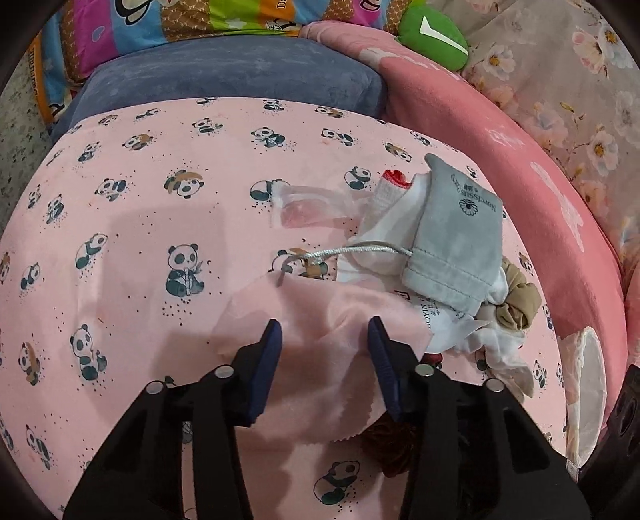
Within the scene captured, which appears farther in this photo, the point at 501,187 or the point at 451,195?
the point at 501,187

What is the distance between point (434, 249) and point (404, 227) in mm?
21

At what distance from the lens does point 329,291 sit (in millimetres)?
122

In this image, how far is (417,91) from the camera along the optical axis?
43.3 cm

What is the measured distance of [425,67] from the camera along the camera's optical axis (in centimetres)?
50.7

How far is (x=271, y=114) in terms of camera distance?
23.4cm

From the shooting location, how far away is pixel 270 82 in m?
0.358

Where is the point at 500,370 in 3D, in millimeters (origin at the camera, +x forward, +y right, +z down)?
(137, 130, 81)

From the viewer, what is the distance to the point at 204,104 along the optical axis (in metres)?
0.223

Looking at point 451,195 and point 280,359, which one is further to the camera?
point 451,195

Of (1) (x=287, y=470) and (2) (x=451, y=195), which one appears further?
(2) (x=451, y=195)

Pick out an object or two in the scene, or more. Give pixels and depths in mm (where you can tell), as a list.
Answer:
- green plush (432, 36)
- white-lined trash bin (588, 384)
- blue cushion (239, 76): 318 mm
- pink blanket (520, 168): 329 mm
- clear plastic bag (312, 204)
- panda-print table (132, 223): 134 mm

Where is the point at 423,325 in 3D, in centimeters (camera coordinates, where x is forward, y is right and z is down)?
(12.2, 5.3, 3.4)

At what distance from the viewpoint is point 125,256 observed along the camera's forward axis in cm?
12.2

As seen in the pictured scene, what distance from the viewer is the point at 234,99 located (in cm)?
24.0

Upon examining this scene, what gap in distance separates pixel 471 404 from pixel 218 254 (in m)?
0.150

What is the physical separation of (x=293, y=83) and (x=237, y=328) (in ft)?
1.539

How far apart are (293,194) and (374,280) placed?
82 mm
